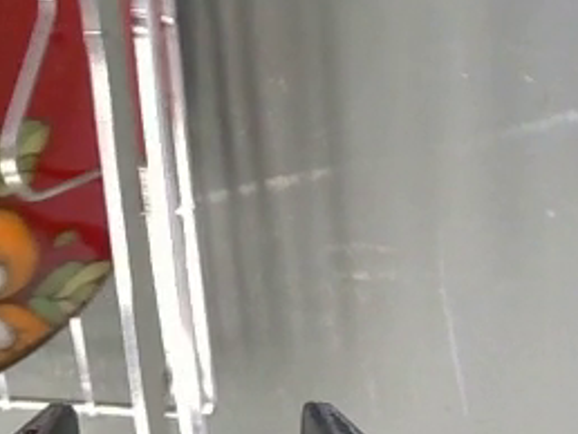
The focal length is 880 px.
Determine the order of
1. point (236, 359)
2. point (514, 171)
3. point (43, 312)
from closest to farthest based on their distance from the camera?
point (43, 312) → point (514, 171) → point (236, 359)

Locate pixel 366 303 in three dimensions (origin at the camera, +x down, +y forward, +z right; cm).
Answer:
(2.7, 27.0, 2.3)

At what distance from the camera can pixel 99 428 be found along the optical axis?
29.9cm

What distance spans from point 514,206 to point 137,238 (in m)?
0.12

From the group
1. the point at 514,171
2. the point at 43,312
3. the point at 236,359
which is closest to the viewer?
the point at 43,312

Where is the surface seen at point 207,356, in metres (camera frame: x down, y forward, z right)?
(0.046, 0.282, -0.027)

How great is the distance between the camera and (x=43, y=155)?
22.7 cm

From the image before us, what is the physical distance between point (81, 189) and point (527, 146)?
4.84 inches

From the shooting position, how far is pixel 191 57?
264 millimetres

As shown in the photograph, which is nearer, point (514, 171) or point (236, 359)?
point (514, 171)

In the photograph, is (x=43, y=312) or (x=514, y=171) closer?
(x=43, y=312)

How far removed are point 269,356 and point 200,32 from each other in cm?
10.3

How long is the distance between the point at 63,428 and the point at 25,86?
11.9 cm

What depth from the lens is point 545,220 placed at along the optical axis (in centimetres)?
25.4

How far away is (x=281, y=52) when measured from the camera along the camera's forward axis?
0.26 m

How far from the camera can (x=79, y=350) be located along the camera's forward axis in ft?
0.96

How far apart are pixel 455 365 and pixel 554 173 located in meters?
0.06

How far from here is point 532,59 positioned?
0.25 metres

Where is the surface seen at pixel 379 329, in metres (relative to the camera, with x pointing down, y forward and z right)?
(0.035, 0.271, 0.027)

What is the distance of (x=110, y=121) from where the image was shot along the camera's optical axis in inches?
6.41

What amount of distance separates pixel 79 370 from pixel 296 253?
0.09m

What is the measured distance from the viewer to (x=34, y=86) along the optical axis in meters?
0.23
